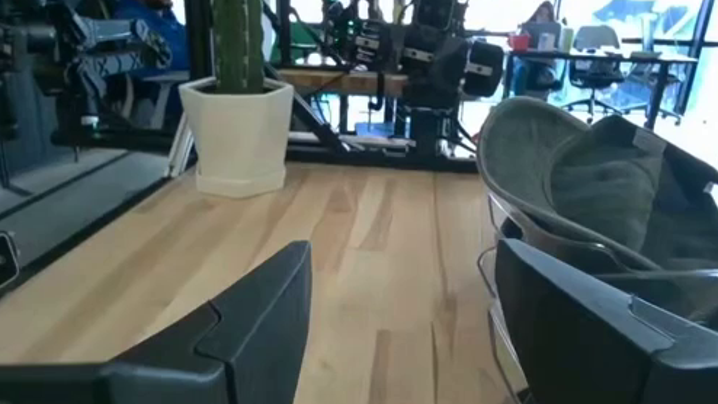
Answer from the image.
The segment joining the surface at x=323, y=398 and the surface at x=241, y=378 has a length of 27.3 cm.
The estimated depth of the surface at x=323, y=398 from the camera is 31.6 cm.
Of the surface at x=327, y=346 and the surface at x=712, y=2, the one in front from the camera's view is the surface at x=327, y=346.
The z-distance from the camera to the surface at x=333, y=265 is 47.8 cm.
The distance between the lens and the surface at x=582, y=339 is 7.1 cm.
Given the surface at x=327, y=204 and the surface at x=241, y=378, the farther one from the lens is the surface at x=327, y=204.
